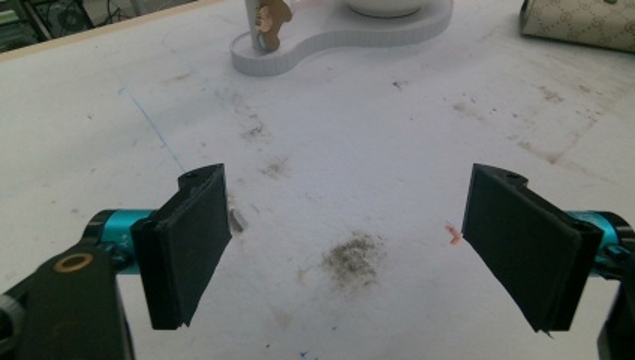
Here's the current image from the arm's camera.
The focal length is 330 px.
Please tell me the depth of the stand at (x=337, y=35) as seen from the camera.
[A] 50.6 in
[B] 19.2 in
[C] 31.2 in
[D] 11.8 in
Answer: [D]
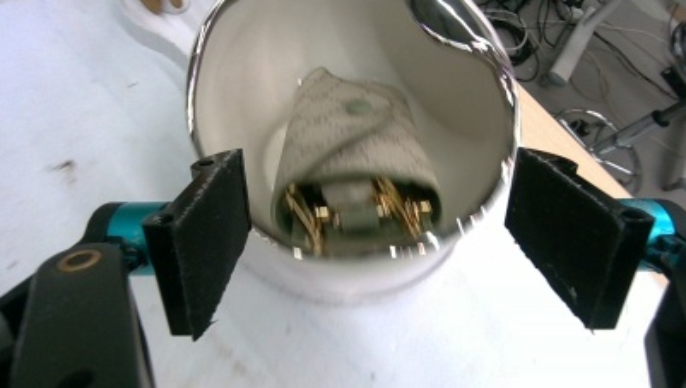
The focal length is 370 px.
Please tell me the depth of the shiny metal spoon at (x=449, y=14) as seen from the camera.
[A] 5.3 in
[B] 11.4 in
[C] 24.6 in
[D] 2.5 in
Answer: [A]
